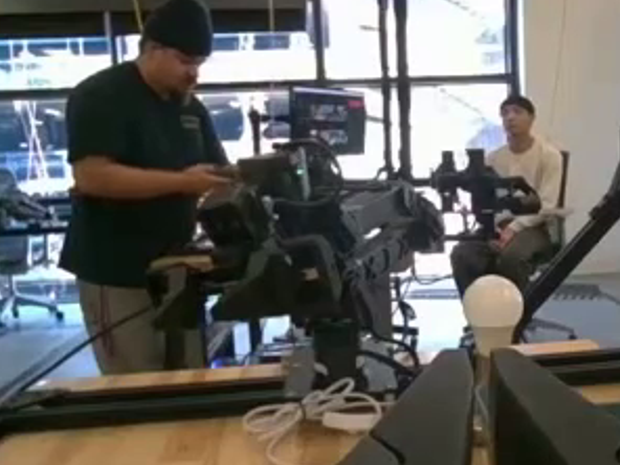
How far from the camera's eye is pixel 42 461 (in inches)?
27.49

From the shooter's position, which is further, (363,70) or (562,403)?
(363,70)

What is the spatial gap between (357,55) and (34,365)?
277.8 cm

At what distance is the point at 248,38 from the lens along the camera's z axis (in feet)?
15.576

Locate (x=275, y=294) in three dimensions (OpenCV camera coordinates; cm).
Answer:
(-2.7, 5.3, 59.3)

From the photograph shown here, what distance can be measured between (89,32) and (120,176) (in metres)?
3.467

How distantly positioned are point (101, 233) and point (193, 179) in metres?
0.273

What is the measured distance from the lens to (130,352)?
193.3 centimetres

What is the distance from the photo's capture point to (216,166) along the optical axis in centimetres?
187.8

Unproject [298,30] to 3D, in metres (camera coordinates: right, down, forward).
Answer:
(-0.057, -1.362, 4.718)

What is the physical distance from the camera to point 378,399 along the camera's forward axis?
730 mm

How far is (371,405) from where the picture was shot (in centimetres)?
71.0

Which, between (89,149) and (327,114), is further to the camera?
(327,114)

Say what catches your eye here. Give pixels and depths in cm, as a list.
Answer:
- table (185, 455): 67.8 cm

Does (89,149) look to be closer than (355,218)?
No

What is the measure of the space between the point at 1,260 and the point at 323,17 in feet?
8.540

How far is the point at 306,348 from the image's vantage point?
80.3 centimetres

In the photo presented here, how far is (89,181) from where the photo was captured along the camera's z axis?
1.707 m
